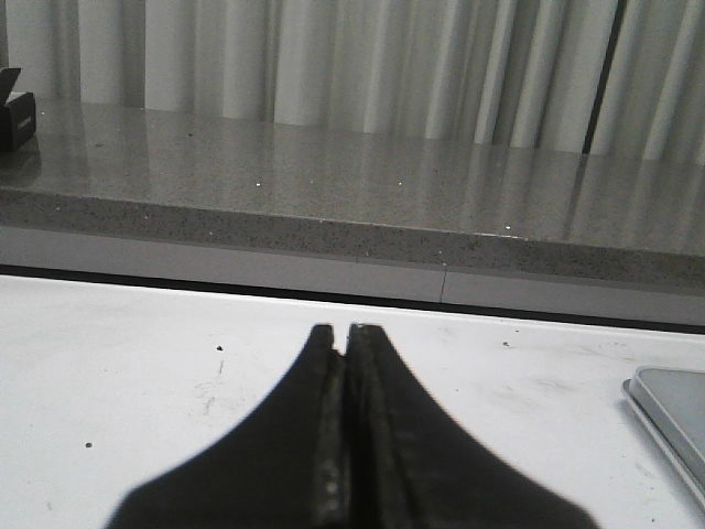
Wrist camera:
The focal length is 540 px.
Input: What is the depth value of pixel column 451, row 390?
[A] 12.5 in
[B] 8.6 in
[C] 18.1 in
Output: C
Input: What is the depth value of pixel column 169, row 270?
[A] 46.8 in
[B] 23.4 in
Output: B
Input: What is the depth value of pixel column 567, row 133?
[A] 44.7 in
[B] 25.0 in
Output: A
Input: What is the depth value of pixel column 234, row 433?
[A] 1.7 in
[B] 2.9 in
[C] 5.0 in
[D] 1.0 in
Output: B
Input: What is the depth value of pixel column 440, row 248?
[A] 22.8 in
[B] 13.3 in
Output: A
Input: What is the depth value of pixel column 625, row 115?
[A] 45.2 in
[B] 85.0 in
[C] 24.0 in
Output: A
